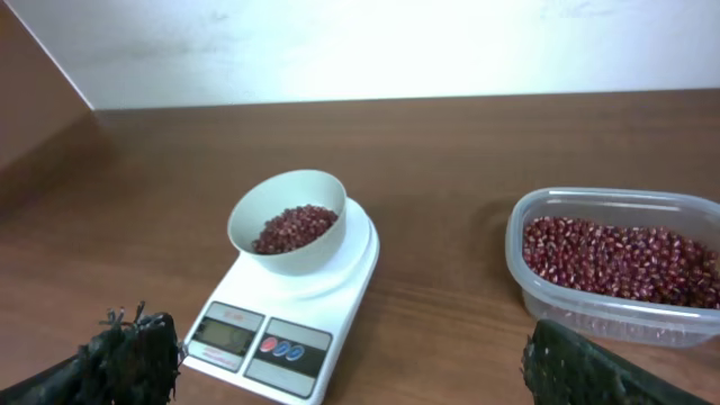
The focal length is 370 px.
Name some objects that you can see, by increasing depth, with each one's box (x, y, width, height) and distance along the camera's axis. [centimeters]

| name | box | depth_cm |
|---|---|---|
| clear plastic container | [505, 188, 215, 160] | 28.5 |
| red bean | [523, 217, 197, 92] | 28.7 |
| white digital kitchen scale | [183, 198, 196, 206] | 33.4 |
| red bean | [252, 205, 86, 49] | 38.8 |
| white bowl | [228, 170, 118, 106] | 40.5 |

